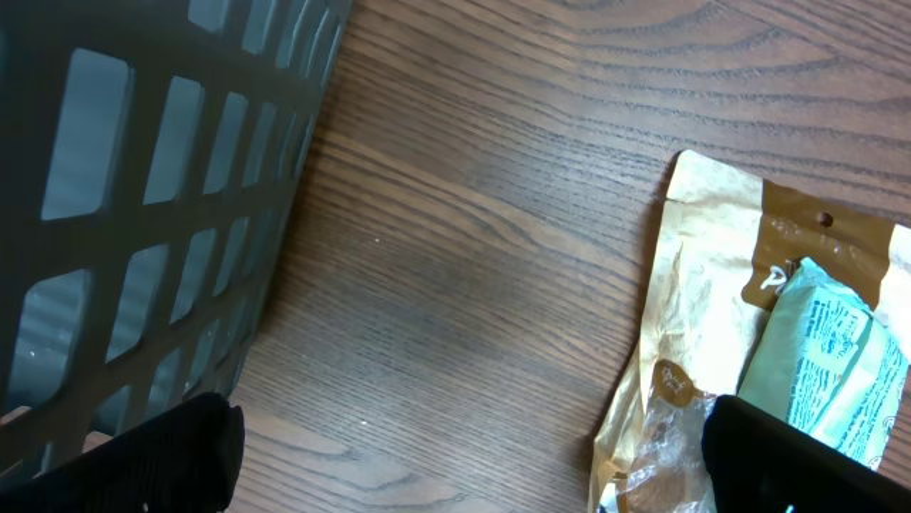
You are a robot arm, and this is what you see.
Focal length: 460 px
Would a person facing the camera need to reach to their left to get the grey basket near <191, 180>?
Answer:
no
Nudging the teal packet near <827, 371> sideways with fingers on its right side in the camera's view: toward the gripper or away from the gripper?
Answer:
toward the gripper
